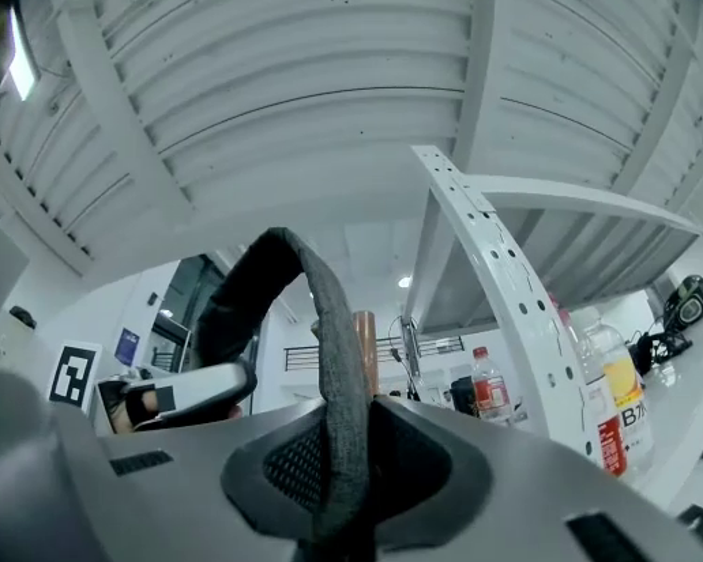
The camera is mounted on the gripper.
The depth at the spot at (369,218) is 1298 millimeters.
Of the spot at (439,294) and the spot at (266,353), the camera is closer to the spot at (439,294).
The spot at (369,218) and the spot at (266,112) sit about 866 millimeters from each other.
Seen from the camera, the spot at (210,154) lies at a depth of 1024 millimeters.
The spot at (499,310) sits 152 millimeters from the camera.
